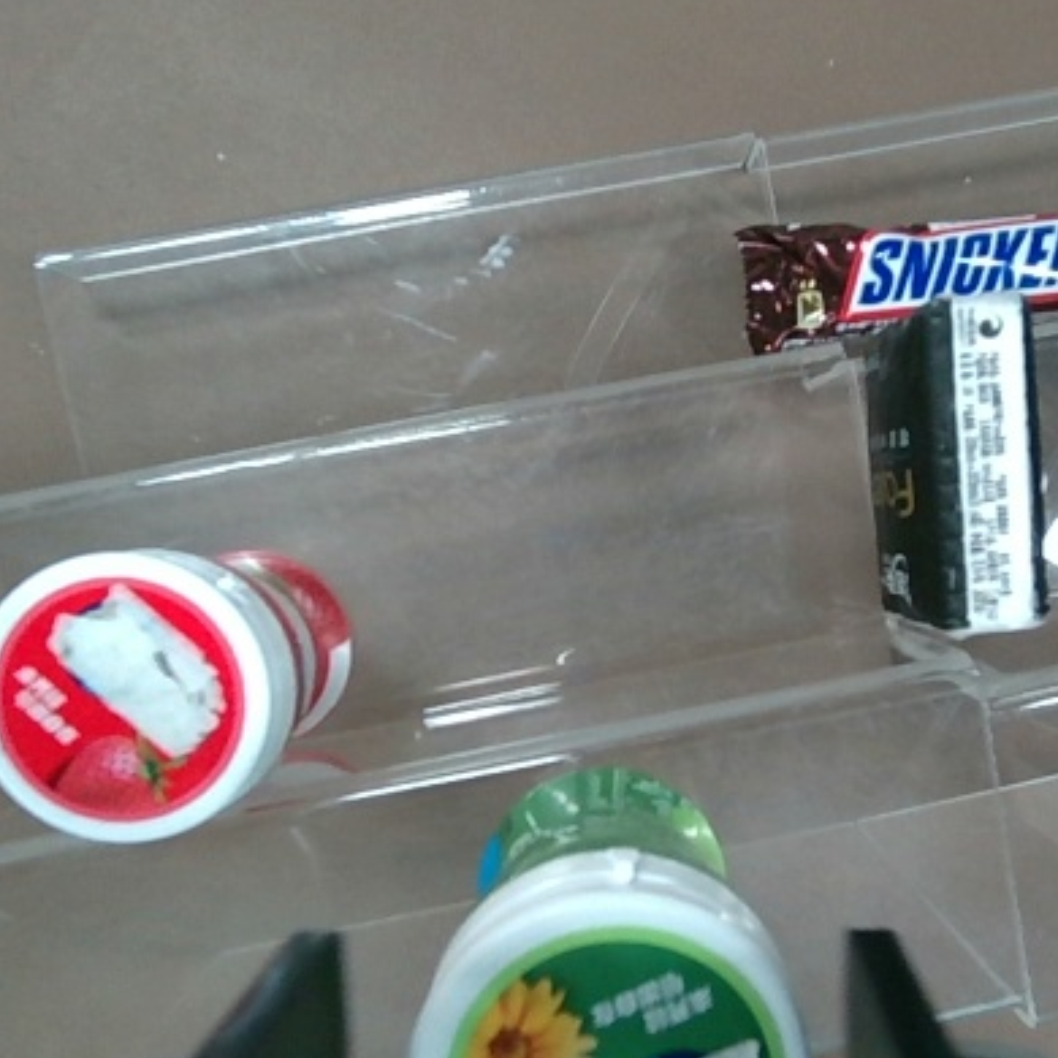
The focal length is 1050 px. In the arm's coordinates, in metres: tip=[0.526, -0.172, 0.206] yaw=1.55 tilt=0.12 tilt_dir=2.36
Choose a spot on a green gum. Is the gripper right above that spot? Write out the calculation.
Green gum: pixel (603, 1048)
Spot straight below the gripper: (598, 960)
Offset right in the picture ≈ 0.000 m
Offset up in the picture ≈ -0.004 m
Picture right, in the arm's axes = (cos(yaw), sin(yaw)) = (cos(1.55), sin(1.55)) = (0.021, 1.000)
Picture up, in the arm's axes = (-sin(yaw), cos(yaw)) = (-1.000, 0.021)
Move = offset right × picture right + offset up × picture up = 0.000 × (0.021, 1.000) + (-0.004) × (-1.000, 0.021) = (0.004, 0.000) m
Goal = tip + move = (0.526, -0.172) + (0.004, 0.000) = (0.530, -0.172) m
Distance to move = √(0.004² + 0.000²) = 0.004 m
Lined up (within 0.02 m)? 0.004 < 0.02, so yes
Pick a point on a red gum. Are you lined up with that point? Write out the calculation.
Red gum: pixel (150, 690)
Spot straight below the gripper: (598, 960)
Offset right in the picture ≈ -0.081 m
Offset up in the picture ≈ 0.037 m
Picture right, in the arm's axes = (cos(yaw), sin(yaw)) = (cos(1.55), sin(1.55)) = (0.021, 1.000)
Picture up, in the arm's axes = (-sin(yaw), cos(yaw)) = (-1.000, 0.021)
Move = offset right × picture right + offset up × picture up = -0.081 × (0.021, 1.000) + 0.037 × (-1.000, 0.021) = (-0.039, -0.080) m
Goal = tip + move = (0.526, -0.172) + (-0.039, -0.080) = (0.487, -0.252) m
Distance to move = √((-0.039)² + (-0.080)²) = 0.089 m
Lined up (within 0.02 m)? 0.089 ≥ 0.02, so no
